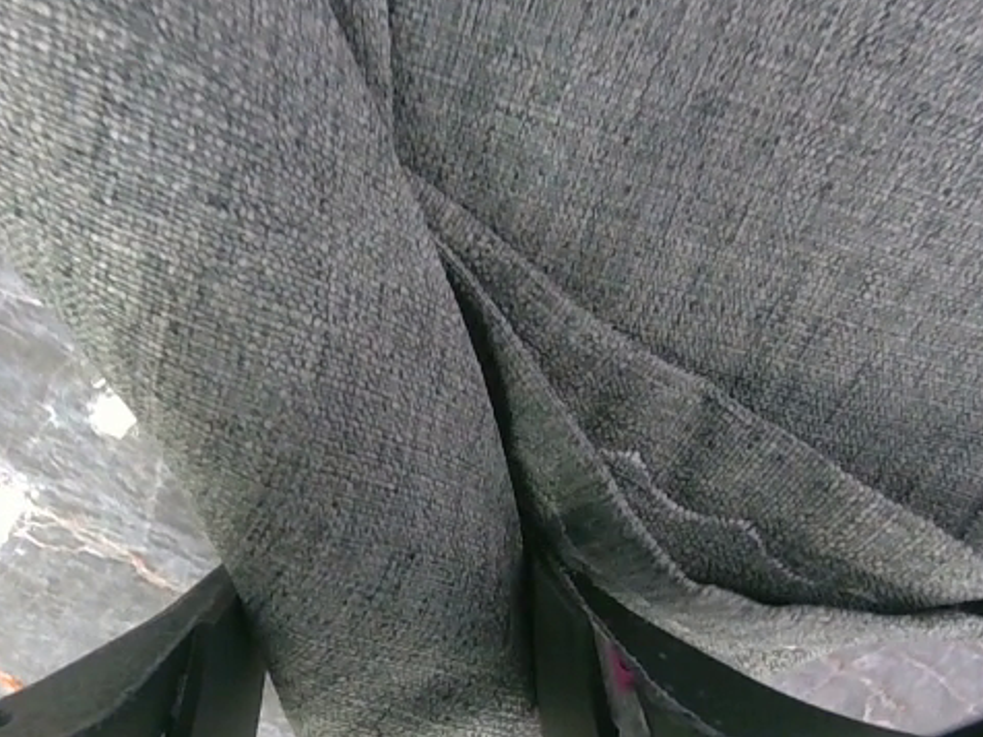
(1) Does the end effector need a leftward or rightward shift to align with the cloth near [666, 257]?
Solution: Right, no doubt.
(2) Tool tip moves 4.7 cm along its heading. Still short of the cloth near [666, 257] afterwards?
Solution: No
